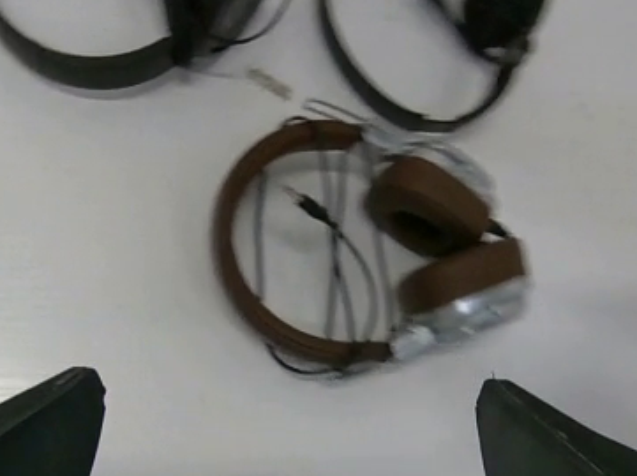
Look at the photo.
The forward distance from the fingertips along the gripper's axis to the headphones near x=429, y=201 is 9 in.
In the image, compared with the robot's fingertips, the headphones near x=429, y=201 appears higher.
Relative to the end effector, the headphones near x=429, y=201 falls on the right.
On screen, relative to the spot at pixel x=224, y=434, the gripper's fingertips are higher.
